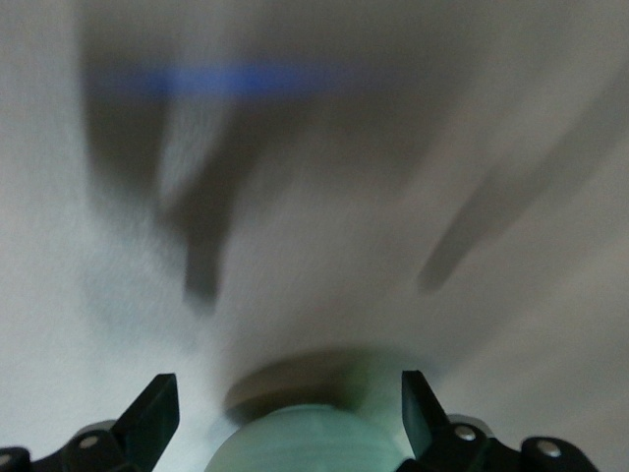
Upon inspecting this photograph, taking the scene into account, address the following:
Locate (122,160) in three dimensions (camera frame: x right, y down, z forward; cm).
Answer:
(-5.7, -2.2, 11.1)

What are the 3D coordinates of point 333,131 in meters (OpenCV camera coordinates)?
(0.005, -0.031, 0.112)

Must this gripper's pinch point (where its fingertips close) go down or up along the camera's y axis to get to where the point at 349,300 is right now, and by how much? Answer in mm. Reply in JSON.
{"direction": "up", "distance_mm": 32}

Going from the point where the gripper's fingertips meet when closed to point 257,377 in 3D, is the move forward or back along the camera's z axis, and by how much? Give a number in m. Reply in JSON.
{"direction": "forward", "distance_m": 0.043}

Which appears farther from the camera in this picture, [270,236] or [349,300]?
[349,300]

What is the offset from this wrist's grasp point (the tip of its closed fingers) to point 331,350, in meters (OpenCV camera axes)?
(0.019, -0.002, 0.032)

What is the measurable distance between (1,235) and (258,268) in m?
0.086

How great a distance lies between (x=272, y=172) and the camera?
0.391ft

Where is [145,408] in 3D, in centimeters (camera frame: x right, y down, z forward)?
(-5.5, 5.5, 12.1)

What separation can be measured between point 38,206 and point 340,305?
11.8 centimetres

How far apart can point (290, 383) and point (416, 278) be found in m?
0.102

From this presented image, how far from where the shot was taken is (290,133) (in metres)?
0.111

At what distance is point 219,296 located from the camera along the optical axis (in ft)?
0.515

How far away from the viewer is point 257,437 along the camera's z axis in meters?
0.201

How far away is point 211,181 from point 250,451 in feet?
0.480

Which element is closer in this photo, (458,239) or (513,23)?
(513,23)

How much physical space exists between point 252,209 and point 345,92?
0.049 meters

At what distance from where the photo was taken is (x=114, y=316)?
0.158m

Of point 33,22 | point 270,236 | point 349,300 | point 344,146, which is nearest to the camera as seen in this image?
point 33,22

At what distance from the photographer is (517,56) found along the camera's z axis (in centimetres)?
10.2

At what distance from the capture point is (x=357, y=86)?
0.103m

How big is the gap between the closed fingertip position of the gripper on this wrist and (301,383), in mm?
58

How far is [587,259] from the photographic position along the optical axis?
0.167m

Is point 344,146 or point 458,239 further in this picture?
point 458,239

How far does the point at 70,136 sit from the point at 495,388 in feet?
0.894

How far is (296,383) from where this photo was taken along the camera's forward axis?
0.217m

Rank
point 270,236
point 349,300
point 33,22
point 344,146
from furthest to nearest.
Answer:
1. point 349,300
2. point 270,236
3. point 344,146
4. point 33,22
